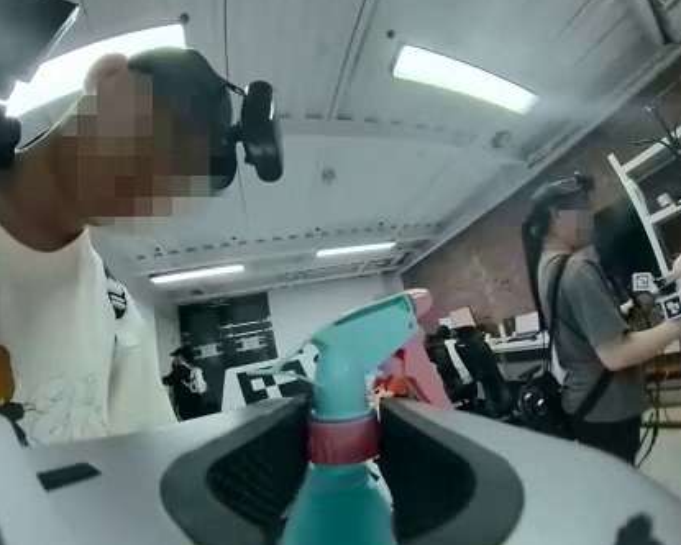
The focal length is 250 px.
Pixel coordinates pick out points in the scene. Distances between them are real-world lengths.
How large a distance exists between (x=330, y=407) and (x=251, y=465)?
3.7cm

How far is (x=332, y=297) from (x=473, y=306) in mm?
2598

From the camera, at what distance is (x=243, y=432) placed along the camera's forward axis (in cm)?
6.2

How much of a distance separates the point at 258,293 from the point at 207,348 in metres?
1.414

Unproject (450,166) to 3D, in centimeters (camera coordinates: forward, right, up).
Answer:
(275.3, 133.8, 130.5)

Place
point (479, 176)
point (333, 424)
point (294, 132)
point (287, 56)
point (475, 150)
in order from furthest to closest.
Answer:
point (479, 176) → point (475, 150) → point (294, 132) → point (287, 56) → point (333, 424)

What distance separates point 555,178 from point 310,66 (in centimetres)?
284.2

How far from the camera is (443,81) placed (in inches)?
51.41

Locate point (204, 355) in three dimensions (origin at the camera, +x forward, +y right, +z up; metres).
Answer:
(4.086, -2.509, -1.510)

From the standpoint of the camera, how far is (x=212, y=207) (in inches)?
103.07

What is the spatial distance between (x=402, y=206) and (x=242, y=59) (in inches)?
105.53

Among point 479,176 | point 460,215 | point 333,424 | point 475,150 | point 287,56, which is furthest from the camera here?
point 460,215

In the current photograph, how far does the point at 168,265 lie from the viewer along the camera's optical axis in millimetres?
3172

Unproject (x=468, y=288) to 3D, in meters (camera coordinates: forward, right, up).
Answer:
(3.744, 2.082, -0.247)

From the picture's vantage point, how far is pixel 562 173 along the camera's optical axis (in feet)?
7.053

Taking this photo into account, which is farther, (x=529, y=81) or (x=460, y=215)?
(x=460, y=215)

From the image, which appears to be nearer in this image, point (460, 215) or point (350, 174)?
point (350, 174)

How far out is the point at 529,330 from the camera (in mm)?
2551

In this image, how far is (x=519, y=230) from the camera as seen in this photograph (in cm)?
281.2

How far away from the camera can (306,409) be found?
92mm

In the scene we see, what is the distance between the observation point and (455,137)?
2.289m

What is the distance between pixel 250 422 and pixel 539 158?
3642 millimetres

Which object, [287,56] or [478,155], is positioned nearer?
[287,56]
